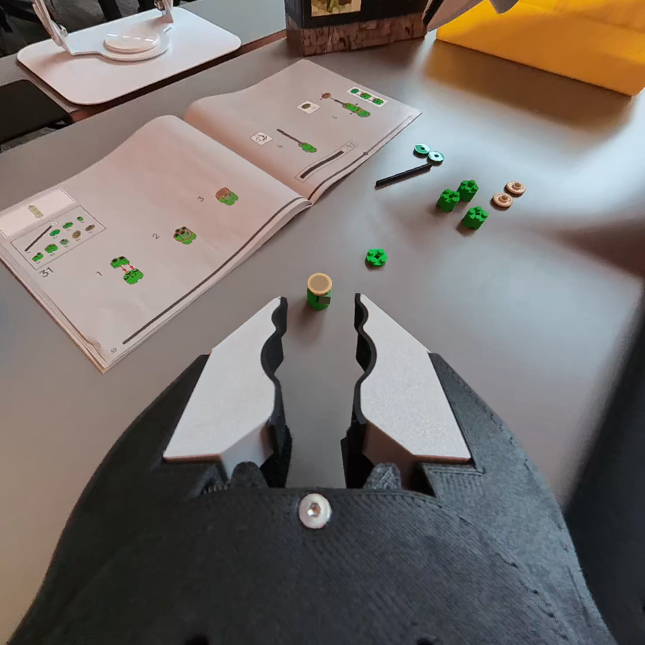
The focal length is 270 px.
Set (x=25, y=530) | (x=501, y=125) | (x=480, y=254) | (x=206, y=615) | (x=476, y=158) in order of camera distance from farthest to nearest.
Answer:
(x=501, y=125), (x=476, y=158), (x=480, y=254), (x=25, y=530), (x=206, y=615)

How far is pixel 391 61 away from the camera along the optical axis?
0.355 metres

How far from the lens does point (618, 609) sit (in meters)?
0.112

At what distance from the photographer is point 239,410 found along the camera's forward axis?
0.242 feet

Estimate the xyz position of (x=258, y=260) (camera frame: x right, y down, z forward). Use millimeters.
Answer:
(-50, -48, 209)

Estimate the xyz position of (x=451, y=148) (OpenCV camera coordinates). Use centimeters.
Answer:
(13.3, -17.9, 27.9)

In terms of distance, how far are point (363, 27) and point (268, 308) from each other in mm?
443

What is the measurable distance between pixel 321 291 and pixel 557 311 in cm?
17.5

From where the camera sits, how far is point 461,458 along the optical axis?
0.062 meters

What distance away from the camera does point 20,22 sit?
1783 millimetres

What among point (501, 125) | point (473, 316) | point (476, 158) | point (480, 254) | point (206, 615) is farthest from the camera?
point (501, 125)

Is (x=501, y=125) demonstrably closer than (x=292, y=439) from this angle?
No

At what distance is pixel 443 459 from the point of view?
0.062m

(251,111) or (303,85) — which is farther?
(303,85)

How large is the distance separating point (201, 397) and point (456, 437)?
0.226 feet

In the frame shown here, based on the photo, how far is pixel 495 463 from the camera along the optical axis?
6.1cm

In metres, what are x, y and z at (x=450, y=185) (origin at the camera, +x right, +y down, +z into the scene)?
(0.121, -0.128, 0.254)

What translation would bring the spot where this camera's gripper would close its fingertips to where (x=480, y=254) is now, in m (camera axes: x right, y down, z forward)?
(0.129, -0.041, 0.067)

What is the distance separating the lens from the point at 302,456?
0.495 feet

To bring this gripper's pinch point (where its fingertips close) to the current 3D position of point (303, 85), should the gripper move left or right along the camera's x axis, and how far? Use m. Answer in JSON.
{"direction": "left", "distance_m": 0.022}

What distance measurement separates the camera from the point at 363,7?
332mm

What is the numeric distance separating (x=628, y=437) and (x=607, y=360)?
58mm

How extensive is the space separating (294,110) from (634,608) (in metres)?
0.428

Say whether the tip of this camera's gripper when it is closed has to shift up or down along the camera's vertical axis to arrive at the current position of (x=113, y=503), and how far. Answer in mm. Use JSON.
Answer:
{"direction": "down", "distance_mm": 51}

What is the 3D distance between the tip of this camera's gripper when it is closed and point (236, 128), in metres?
0.226

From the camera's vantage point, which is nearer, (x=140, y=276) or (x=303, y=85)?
(x=140, y=276)
